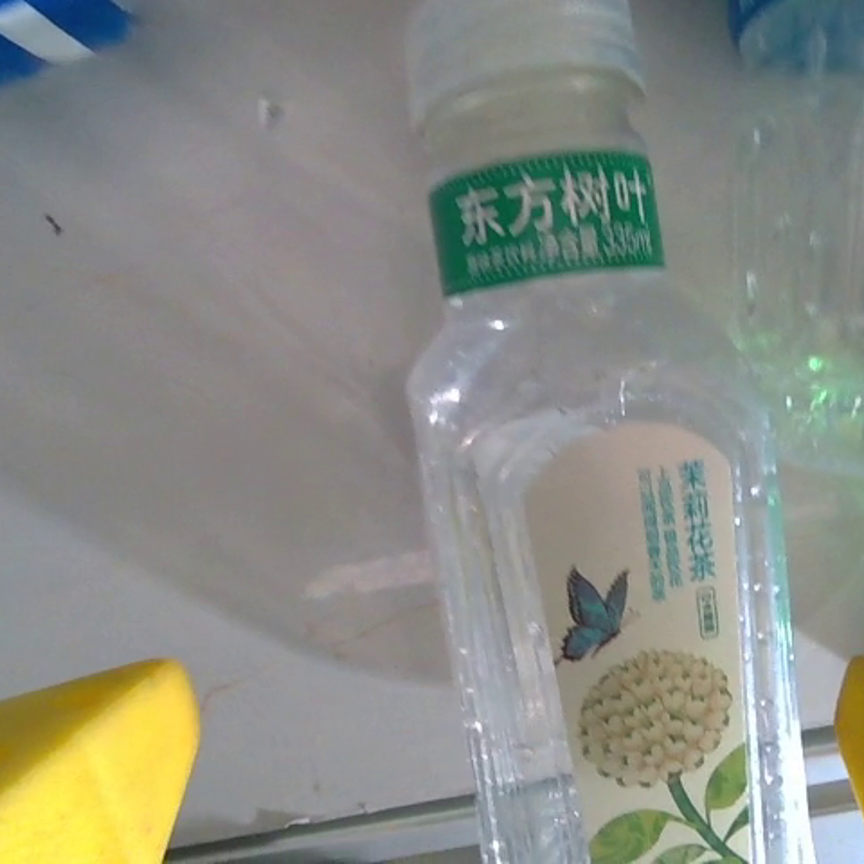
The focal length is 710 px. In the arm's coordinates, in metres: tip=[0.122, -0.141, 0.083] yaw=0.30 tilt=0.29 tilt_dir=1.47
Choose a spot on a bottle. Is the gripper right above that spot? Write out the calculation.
Bottle: at (600, 486)
Spot straight below the gripper: (504, 646)
Error right in the image ≈ 0.014 m
Error up in the image ≈ 0.025 m
Image right, in the arm's axes = (cos(yaw), sin(yaw)) = (cos(0.30), sin(0.30)) = (0.955, 0.296)
Image up, in the arm's axes = (-sin(yaw), cos(yaw)) = (-0.296, 0.955)
Move = error right · image right + error up · image up = 0.014 · (0.955, 0.296) + 0.025 · (-0.296, 0.955) = (0.006, 0.028) m
Target = tip + move = (0.122, -0.141) + (0.006, 0.028) = (0.128, -0.113) m
Length of the move = √(0.006² + 0.028²) = 0.029 m
Lined up (within 0.02 m)? 0.029 ≥ 0.02, so no
